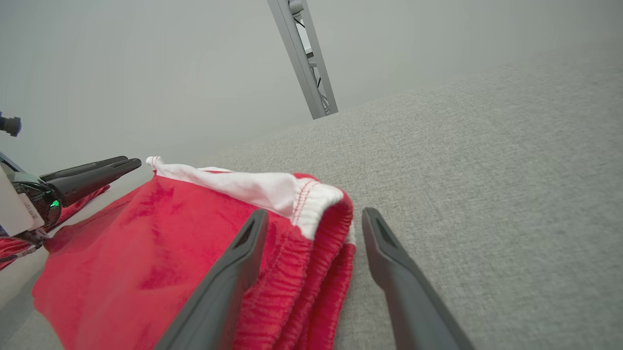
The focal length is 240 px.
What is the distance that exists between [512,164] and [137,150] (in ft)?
2.81

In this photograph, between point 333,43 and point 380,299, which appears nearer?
point 380,299

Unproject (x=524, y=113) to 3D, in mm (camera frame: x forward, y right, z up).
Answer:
(172, 157, 60)

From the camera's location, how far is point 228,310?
0.07 m

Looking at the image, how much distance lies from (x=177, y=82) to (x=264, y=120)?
221 millimetres

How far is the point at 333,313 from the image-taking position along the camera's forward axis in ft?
0.34

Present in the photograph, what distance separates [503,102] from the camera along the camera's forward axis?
192 millimetres

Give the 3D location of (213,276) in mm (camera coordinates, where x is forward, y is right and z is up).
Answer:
(72, -30, -25)

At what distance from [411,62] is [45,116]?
98.9 centimetres

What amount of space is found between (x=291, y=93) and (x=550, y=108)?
50.1 cm

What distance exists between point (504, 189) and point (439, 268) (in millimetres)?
62

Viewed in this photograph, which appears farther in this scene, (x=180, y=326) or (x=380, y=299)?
(x=380, y=299)

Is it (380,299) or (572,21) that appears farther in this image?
(572,21)

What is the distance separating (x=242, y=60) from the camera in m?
0.54

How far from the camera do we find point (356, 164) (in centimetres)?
18.9

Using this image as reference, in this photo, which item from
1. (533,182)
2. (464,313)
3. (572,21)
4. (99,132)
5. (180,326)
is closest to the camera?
(180,326)

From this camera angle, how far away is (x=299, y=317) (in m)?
0.10

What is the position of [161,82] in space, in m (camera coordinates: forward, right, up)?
(0.576, -0.366, 0.272)

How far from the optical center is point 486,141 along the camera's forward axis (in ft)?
0.53

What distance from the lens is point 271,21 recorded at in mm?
488

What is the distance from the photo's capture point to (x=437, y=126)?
7.67 inches

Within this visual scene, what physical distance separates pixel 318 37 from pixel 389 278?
56.7cm

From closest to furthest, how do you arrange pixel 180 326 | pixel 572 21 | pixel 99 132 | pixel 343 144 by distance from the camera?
pixel 180 326 → pixel 343 144 → pixel 572 21 → pixel 99 132
